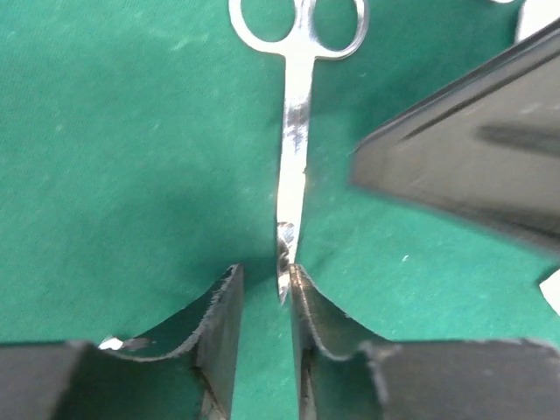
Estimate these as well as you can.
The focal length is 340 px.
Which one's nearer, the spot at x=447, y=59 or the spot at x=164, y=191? That would be the spot at x=164, y=191.
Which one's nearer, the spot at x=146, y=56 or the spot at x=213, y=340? That would be the spot at x=213, y=340.
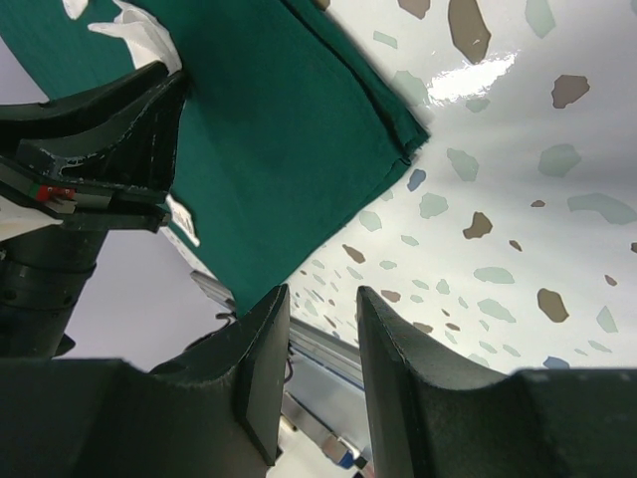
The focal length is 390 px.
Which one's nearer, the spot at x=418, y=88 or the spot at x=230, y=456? That would be the spot at x=230, y=456.
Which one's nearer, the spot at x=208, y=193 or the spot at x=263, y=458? That would be the spot at x=263, y=458.
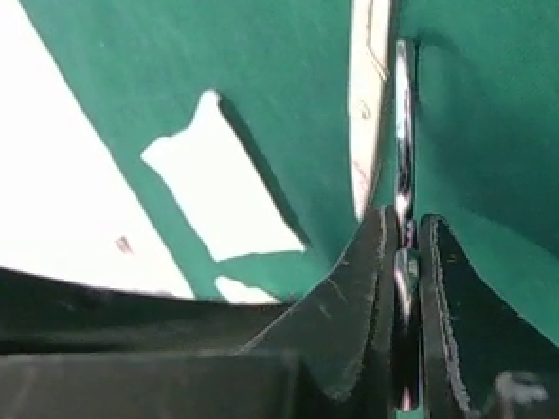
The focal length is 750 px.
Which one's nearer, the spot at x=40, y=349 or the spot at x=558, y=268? That would be the spot at x=558, y=268.
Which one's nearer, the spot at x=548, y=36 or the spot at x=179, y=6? That would be the spot at x=548, y=36.
